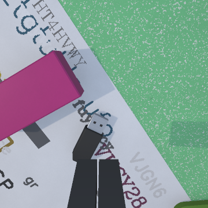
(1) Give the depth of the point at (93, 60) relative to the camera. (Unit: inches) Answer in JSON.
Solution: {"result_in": 5.3}
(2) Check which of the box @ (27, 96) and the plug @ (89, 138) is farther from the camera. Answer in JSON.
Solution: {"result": "plug"}
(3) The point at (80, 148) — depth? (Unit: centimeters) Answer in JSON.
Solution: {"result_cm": 14.2}
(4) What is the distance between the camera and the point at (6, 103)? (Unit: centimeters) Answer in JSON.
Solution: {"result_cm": 12.1}
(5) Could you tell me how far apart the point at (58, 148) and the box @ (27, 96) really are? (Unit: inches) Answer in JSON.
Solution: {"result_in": 2.1}
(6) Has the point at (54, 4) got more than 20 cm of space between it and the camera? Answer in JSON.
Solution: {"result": false}
